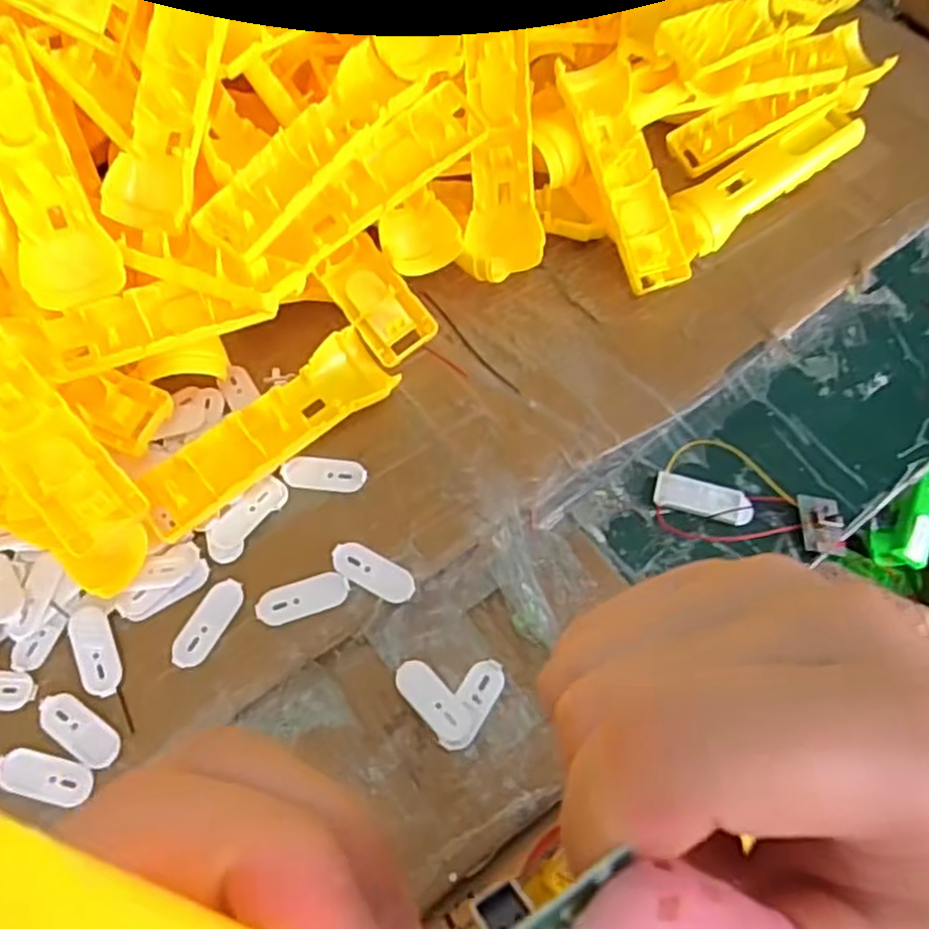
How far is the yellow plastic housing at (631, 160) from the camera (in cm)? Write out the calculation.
Endpoints: (589, 65), (661, 289)
Physical size: about 15.8 cm
Apparent size = sqrt((661 - 589)^2 + (289 - 65)^2) = 235 px
Focal length: about 740 px
Depth = focal length * physical size / apparent size = 740 * 15.8 / 235 = 49.8 cm
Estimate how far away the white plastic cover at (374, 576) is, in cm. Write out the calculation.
Endpoints: (332, 551), (413, 595)
Physical size: about 5.2 cm
Apparent size = sqrt((413 - 332)^2 + (595 - 551)^2) = 92 px
Depth = focal length * physical size / apparent size = 740 * 5.2 / 92 = 41.8 cm
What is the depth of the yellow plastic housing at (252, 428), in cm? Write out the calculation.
Endpoints: (148, 512), (371, 357)
Physical size: about 15.9 cm
Apparent size = sqrt((371 - 148)^2 + (512 - 357)^2) = 272 px
Depth = focal length * physical size / apparent size = 740 * 15.9 / 272 = 43.3 cm
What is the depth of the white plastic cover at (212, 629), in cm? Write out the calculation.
Endpoints: (236, 581), (178, 667)
Physical size: about 5.6 cm
Apparent size = sqrt((236 - 178)^2 + (667 - 581)^2) = 104 px
Depth = focal length * physical size / apparent size = 740 * 5.6 / 104 = 39.8 cm
